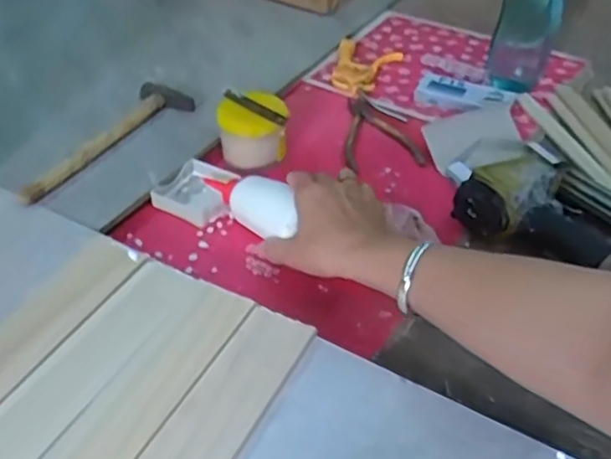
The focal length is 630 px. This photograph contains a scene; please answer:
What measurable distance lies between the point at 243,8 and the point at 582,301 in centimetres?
82.4

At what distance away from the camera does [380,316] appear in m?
0.560

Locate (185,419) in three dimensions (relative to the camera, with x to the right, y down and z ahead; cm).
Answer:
(-8.9, 14.0, 46.6)

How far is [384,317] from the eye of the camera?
55.8 centimetres

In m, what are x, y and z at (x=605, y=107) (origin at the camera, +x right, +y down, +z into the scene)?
(0.388, -0.157, 0.814)

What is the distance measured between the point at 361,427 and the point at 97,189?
384 mm

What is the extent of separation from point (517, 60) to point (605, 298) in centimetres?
75.8

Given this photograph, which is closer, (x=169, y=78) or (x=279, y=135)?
(x=279, y=135)

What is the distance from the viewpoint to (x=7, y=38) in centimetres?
91.5

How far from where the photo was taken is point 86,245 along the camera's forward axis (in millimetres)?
590

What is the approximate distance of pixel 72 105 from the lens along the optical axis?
79.0 centimetres

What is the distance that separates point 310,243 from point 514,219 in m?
0.205

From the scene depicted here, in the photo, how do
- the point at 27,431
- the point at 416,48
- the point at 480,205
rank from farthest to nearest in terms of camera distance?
the point at 416,48
the point at 480,205
the point at 27,431

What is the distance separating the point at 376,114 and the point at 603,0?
595 millimetres

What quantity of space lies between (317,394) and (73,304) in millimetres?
223

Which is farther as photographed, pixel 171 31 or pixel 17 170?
pixel 171 31

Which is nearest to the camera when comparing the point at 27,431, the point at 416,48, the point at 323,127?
the point at 27,431

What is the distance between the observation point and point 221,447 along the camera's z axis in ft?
1.499

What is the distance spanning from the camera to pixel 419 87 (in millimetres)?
858

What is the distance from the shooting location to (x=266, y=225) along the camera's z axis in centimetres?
61.9

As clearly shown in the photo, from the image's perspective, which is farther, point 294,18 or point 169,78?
point 294,18

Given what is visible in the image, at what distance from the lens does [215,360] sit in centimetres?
49.2

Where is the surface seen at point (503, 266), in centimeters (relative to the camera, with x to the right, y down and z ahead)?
(13.3, 2.5, 42.3)
